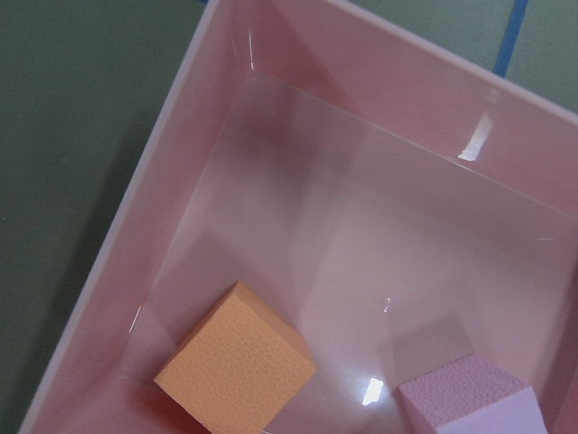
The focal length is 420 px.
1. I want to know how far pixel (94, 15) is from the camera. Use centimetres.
About 28.3 cm.
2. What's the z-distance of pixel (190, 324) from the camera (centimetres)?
About 28.0 cm.
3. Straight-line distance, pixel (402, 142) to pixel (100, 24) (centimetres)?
About 22.1 cm.
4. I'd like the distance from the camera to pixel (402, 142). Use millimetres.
About 294 mm.
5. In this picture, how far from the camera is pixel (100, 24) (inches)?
About 11.1 in.
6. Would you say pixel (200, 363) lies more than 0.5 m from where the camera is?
No.
